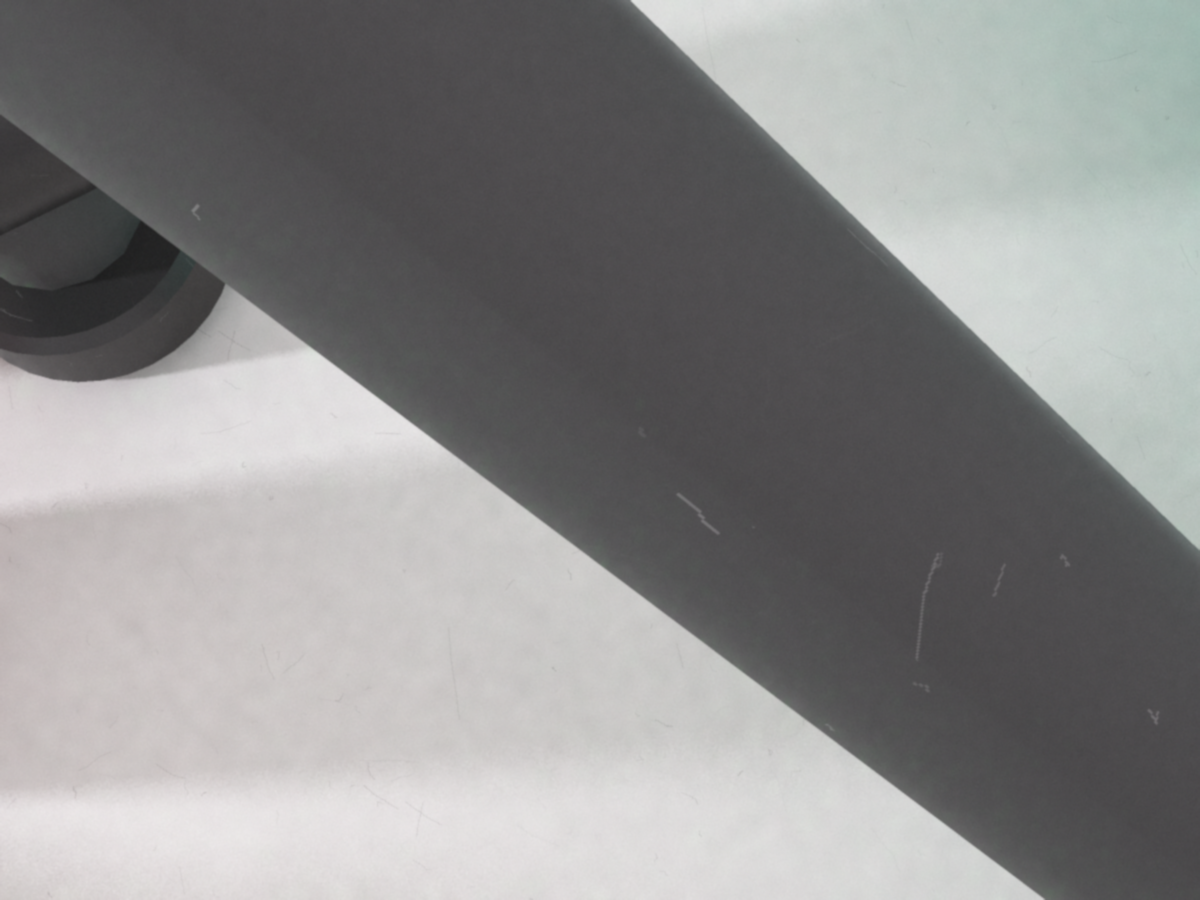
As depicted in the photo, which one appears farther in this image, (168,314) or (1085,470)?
(168,314)

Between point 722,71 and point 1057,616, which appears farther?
point 722,71

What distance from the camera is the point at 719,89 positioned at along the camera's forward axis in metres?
0.148

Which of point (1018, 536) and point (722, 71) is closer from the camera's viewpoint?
point (1018, 536)

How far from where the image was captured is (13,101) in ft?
0.412

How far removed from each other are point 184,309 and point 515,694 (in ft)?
0.495

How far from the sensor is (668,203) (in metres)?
0.131

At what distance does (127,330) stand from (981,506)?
298mm

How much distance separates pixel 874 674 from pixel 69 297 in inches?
11.83

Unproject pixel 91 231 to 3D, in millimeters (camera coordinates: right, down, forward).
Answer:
(-139, -60, 365)

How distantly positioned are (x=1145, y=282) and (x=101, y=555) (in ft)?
1.095

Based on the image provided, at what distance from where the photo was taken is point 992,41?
440mm

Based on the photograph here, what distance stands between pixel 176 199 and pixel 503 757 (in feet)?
0.927

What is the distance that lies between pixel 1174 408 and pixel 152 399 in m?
0.316

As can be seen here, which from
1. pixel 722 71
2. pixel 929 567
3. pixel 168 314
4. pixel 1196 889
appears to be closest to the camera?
pixel 929 567

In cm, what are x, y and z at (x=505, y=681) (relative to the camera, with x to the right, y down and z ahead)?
(-2.8, 6.8, 39.1)

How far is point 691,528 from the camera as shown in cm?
14.4

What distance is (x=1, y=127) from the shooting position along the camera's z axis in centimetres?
30.2

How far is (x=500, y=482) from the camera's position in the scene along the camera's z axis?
15.0 cm

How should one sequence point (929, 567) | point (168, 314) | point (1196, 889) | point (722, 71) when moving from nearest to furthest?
point (929, 567), point (1196, 889), point (168, 314), point (722, 71)

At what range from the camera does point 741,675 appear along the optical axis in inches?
15.42

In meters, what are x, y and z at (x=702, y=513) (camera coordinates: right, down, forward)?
(0.011, 0.007, 0.142)

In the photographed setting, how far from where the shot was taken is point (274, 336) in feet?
1.363
